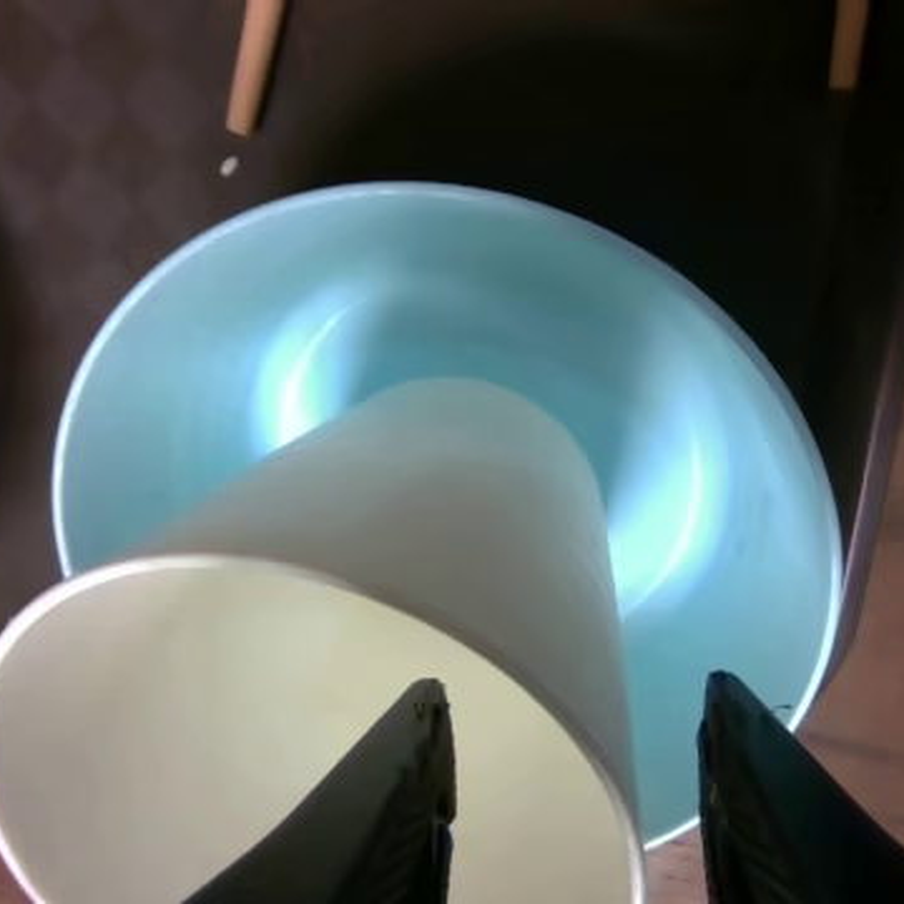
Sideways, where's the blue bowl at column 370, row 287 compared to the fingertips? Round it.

Left by 0.03 m.

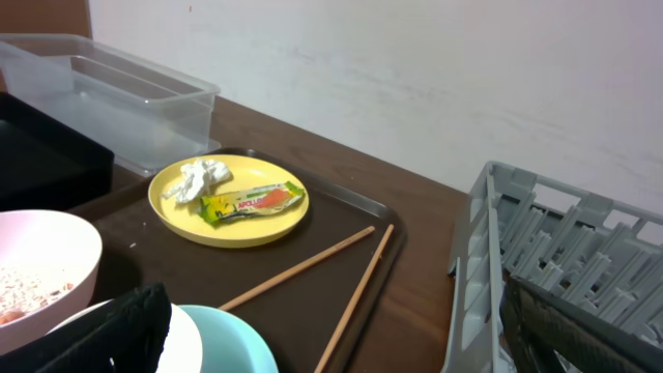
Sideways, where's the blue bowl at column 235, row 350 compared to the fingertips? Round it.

Left by 0.06 m.

